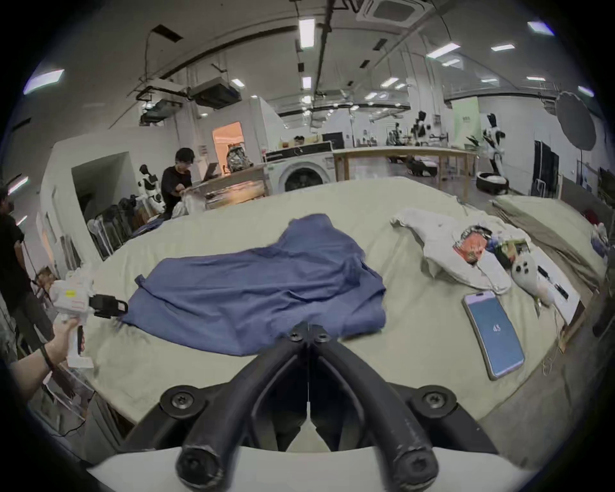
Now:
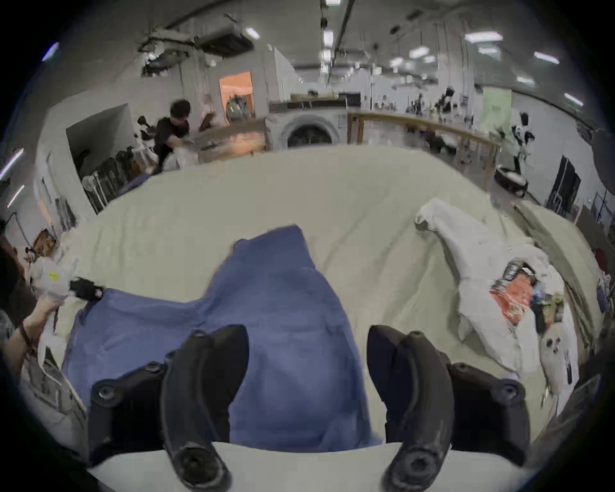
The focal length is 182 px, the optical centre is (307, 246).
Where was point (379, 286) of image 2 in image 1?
[370, 259]
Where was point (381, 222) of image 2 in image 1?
[367, 227]
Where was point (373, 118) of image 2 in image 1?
[357, 155]
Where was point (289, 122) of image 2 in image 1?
[285, 168]
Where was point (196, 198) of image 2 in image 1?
[222, 231]
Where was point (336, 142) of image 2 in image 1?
[327, 182]
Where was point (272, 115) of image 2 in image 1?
[269, 162]
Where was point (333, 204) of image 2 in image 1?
[332, 222]
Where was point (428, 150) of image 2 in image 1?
[410, 176]
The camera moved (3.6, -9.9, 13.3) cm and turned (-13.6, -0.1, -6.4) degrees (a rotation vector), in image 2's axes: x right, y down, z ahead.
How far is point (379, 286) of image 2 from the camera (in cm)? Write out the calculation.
Match in image 1: (370, 259)
Lens distortion: small
With the camera's turn undone = (370, 259) rotated by (13.6, 0.1, 6.4) degrees = (371, 223)
Disparity in y = 223 - 286 = -63 px
Pixels from centre = 223 - 246 = -23 px
Depth = (focal length * move down - pixels from centre * move ahead) / disparity = (182 * (-9.9) - (-23) * 13.3) / (-63) = (-1801.8 - (-305.9)) / (-63) = -1495.9 / (-63) = 23.7 cm
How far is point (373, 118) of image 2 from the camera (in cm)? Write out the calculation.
Match in image 1: (357, 155)
Lens distortion: too large to triangulate
Estimated depth ≈ 110.4 cm
